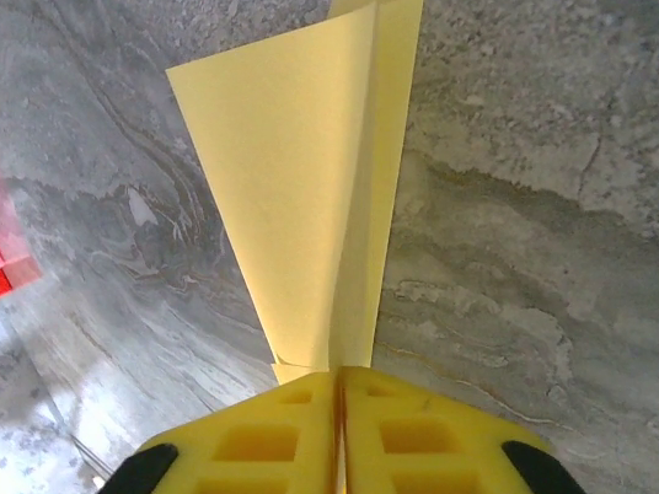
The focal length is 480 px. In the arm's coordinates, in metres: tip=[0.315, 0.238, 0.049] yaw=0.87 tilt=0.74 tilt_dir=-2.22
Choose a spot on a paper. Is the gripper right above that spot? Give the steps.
Paper: at (296, 114)
Spot straight below the gripper: (434, 308)
Error right in the image ≈ -0.040 m
Error up in the image ≈ 0.042 m
Image right, in the arm's axes = (cos(yaw), sin(yaw)) = (cos(0.87), sin(0.87)) = (0.645, 0.764)
Image up, in the arm's axes = (-sin(yaw), cos(yaw)) = (-0.764, 0.645)
Move = error right × image right + error up × image up = -0.040 × (0.645, 0.764) + 0.042 × (-0.764, 0.645) = (-0.058, -0.003) m
New position = tip + move = (0.315, 0.238) + (-0.058, -0.003) = (0.257, 0.235) m
Length of the move = √((-0.058)² + (-0.003)²) = 0.058 m
Lined up (within 0.02 m)? 0.058 ≥ 0.02, so no
